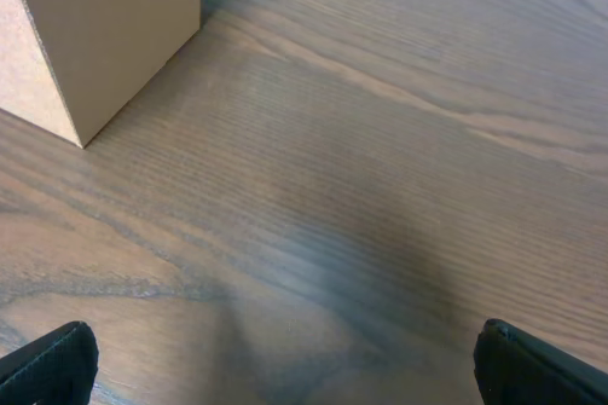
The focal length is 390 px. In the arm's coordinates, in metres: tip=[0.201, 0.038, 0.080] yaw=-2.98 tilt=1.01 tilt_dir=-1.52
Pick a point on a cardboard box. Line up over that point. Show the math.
Cardboard box: at (52, 53)
Spot straight below the gripper: (246, 401)
Gap right in the image ≈ -0.099 m
Gap up in the image ≈ 0.129 m
Image right, in the arm's axes = (cos(yaw), sin(yaw)) = (cos(-2.98), sin(-2.98)) = (-0.987, -0.161)
Image up, in the arm's axes = (-sin(yaw), cos(yaw)) = (0.161, -0.987)
Move = gap right × image right + gap up × image up = -0.099 × (-0.987, -0.161) + 0.129 × (0.161, -0.987) = (0.118, -0.111) m
Target = tip + move = (0.201, 0.038) + (0.118, -0.111) = (0.319, -0.073) m
Distance to move = √(0.118² + (-0.111)²) = 0.162 m
Already lined up (within 0.02 m)? 0.162 ≥ 0.02, so no
